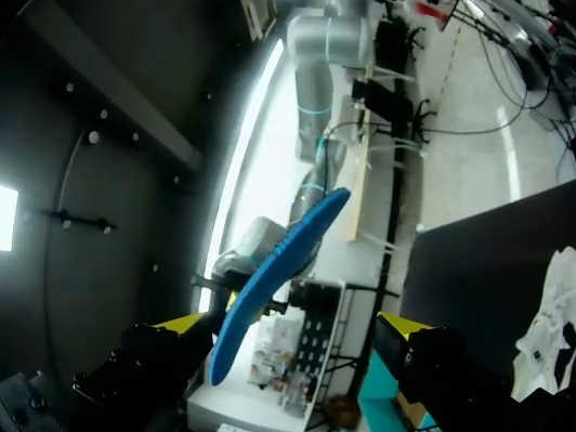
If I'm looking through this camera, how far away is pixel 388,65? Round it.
The depth is 3.4 metres.

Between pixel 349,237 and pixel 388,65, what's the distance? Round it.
I'd say 3.4 metres.

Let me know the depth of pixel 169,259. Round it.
3.0 metres or so.

